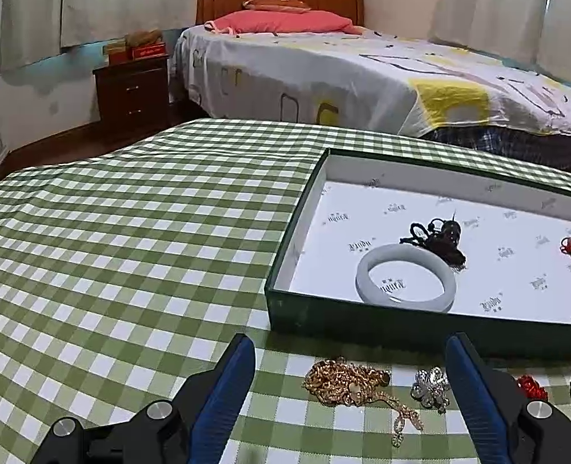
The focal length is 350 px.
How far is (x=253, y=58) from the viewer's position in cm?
107.2

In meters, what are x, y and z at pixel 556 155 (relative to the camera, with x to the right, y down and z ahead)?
(0.860, -0.268, 0.877)

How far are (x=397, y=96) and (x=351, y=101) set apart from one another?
13.0 centimetres

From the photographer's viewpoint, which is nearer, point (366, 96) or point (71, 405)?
point (71, 405)

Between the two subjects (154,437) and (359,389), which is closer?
(154,437)

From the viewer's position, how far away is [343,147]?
1.631 feet

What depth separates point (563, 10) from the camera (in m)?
1.092

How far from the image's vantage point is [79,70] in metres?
1.882

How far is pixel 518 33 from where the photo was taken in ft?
4.446

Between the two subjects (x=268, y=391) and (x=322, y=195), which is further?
(x=322, y=195)

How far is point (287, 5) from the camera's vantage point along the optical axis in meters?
1.957

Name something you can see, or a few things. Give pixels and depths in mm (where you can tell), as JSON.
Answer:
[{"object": "black tassel", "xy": [437, 240], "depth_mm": 251}, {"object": "checked tablecloth", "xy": [94, 283], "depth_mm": 240}, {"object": "gold chain", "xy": [346, 386]}, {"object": "silver brooch", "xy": [431, 389], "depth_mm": 157}, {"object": "green tray", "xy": [466, 335]}, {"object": "white bangle", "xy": [406, 280]}]

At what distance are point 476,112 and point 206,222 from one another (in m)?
0.591

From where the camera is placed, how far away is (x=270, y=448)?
0.143 metres

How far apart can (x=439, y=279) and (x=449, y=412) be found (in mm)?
107

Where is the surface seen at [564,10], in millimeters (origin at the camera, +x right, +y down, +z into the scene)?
(1316, -1174, 1084)

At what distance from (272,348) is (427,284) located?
0.387ft

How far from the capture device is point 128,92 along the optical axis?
1.852 meters
